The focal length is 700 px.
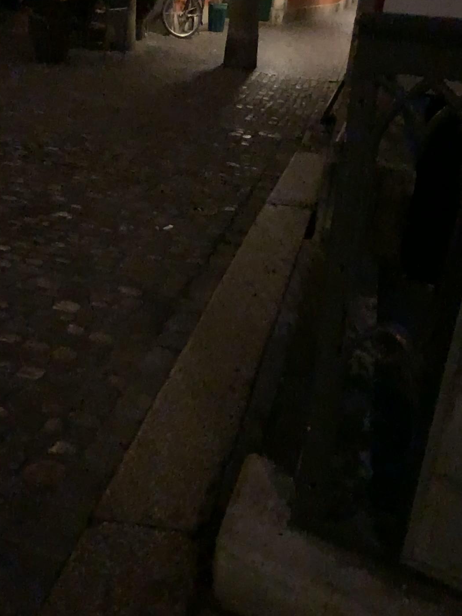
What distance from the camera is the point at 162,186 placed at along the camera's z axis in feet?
14.6

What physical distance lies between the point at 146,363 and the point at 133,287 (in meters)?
0.64

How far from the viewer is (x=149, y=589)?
1.55 metres

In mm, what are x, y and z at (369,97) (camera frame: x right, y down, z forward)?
(227, -343, 1121)

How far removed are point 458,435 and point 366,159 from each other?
0.49m

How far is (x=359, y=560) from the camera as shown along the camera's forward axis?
1400 millimetres

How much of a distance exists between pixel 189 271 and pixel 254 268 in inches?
12.5

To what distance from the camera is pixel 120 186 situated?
14.1 ft

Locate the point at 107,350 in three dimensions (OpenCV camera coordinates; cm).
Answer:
(-45, 15, 254)

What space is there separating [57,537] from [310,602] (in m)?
0.69

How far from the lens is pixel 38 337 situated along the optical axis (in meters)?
2.57

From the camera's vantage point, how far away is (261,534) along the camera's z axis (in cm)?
145

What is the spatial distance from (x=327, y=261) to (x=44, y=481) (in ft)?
3.58

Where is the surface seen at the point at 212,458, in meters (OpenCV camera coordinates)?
(-0.05, 0.42, 1.97)

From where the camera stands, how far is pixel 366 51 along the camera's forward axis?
106 cm

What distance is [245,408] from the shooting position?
2.19 m

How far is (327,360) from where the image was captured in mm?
1306
